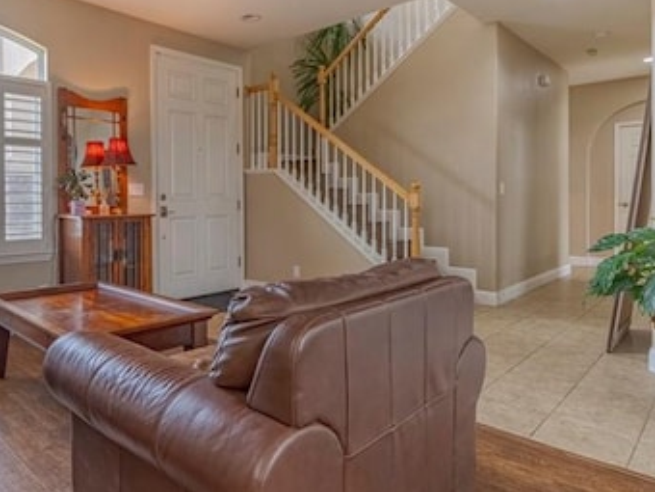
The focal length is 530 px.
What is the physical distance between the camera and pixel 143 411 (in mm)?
1271

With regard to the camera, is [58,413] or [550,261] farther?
[550,261]

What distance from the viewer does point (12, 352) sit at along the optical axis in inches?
132

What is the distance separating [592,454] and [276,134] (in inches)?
163

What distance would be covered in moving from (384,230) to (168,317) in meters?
3.08

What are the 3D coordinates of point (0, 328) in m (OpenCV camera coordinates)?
(-1.87, 0.48, 2.80)

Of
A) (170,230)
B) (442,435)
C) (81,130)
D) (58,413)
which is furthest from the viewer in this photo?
(170,230)

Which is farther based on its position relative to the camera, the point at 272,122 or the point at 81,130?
the point at 272,122

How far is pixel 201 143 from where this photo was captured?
17.2 feet

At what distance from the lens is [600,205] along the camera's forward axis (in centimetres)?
819

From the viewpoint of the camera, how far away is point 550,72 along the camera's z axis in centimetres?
666

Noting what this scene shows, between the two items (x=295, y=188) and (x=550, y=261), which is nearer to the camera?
(x=295, y=188)

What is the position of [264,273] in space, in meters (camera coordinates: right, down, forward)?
(-0.72, 0.28, 5.80)

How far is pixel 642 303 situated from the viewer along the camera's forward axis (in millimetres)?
2916

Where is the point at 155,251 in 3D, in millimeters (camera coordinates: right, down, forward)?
(-1642, 52, 4792)

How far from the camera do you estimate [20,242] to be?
375 centimetres

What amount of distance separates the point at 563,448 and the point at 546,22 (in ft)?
13.5

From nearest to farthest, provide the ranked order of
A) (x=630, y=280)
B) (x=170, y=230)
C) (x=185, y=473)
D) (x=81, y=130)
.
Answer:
(x=185, y=473), (x=630, y=280), (x=81, y=130), (x=170, y=230)

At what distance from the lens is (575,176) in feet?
26.9

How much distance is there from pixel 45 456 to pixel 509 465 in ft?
6.22

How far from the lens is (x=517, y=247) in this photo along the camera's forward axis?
5.91 m

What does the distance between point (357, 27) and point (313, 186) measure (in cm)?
231

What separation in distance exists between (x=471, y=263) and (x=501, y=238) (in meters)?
0.38
